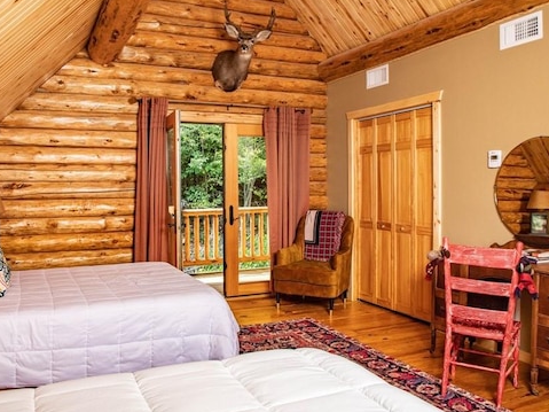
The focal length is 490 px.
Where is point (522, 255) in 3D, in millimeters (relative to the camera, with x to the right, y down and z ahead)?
(1540, 307, 3183)

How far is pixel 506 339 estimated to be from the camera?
3009mm

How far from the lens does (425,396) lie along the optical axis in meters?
3.15

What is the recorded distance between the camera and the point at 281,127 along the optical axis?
5.84 metres

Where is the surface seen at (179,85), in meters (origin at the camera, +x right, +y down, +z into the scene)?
(-1.06, -1.33, 5.40)

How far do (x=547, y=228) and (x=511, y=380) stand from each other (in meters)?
1.10

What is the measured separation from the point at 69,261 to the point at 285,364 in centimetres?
378

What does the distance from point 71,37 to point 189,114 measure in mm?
1629

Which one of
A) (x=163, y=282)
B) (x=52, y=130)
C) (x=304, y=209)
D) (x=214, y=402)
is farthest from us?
(x=304, y=209)

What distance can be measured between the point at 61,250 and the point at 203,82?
94.1 inches

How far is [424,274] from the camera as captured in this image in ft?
15.8

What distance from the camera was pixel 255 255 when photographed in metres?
7.09

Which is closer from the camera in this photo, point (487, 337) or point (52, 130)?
point (487, 337)

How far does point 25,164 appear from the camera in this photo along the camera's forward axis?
482 centimetres

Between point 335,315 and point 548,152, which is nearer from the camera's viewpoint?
point 548,152

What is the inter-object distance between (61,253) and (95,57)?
2025mm

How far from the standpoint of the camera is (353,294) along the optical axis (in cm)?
579

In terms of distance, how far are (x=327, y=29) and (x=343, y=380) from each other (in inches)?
185

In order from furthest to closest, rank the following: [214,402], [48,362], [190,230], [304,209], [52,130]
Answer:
[190,230], [304,209], [52,130], [48,362], [214,402]

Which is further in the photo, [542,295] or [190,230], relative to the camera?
[190,230]

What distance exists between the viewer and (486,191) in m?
4.15

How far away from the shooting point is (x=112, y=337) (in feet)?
9.69

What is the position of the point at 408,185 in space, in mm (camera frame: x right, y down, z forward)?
(1324, -206, 4985)
